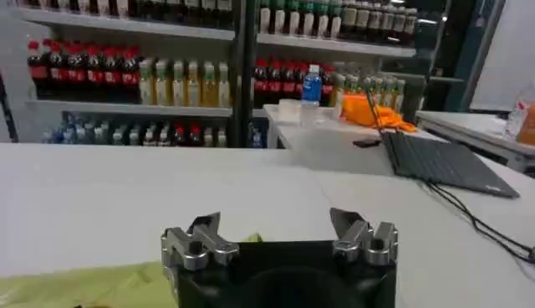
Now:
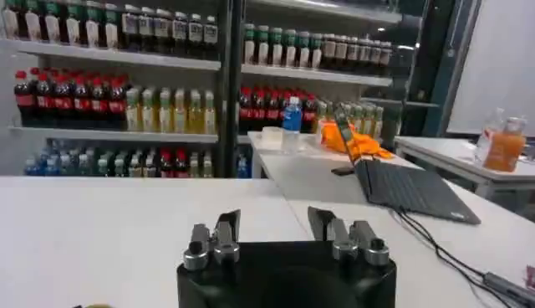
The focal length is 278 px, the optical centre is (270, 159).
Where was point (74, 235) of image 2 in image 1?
[92, 200]
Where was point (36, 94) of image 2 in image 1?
[49, 66]
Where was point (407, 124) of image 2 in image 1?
[427, 99]
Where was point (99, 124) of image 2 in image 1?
[112, 97]
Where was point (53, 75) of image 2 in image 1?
[66, 46]
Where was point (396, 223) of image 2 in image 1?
[426, 194]
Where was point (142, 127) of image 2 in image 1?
[155, 100]
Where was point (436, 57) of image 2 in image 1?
[463, 28]
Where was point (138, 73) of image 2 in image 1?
[150, 44]
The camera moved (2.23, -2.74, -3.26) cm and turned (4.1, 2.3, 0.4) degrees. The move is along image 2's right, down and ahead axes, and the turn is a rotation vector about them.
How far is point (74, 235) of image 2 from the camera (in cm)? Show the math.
Same point in image 1: (92, 200)
Lens distortion: small
Corrected for the turn = (92, 200) rotated by (-4.1, -2.3, -0.4) degrees = (74, 223)
Parallax in y = 223 - 235 = -12 px
Pixels from centre = 223 - 159 = 64 px
Depth = (focal length * move down - pixels from centre * move ahead) / parallax = (278 * (-2.74) - 64 * (-3.26)) / (-12) = (-761.72 - (-208.64)) / (-12) = -553.08 / (-12) = 46.1 cm
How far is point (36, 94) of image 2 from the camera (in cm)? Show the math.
Same point in image 1: (49, 66)
Lens distortion: small
Corrected for the turn = (49, 66) rotated by (-4.1, -2.3, -0.4) degrees = (35, 87)
Parallax in y = 87 - 94 = -7 px, too small to triangulate
Depth ≈ 121.1 cm
